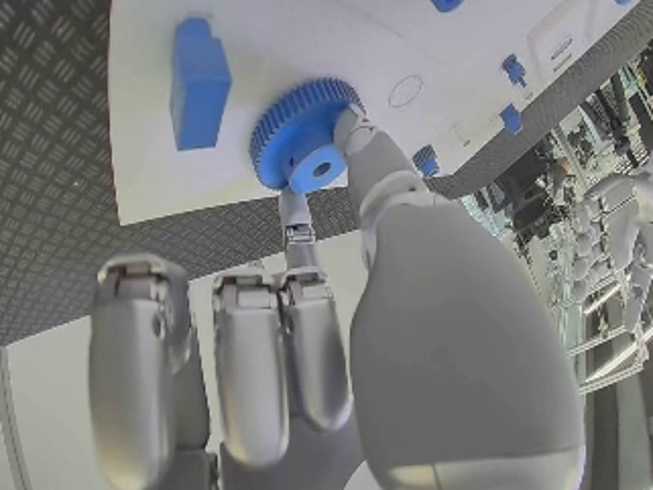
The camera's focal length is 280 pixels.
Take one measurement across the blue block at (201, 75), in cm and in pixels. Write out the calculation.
Real size ≈ 3.2 cm
Edges: (201, 17), (201, 147)
Size in the image = 147 - 17 = 130 px
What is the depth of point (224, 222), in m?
0.176
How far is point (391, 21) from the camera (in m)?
0.103
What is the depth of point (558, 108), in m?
0.434
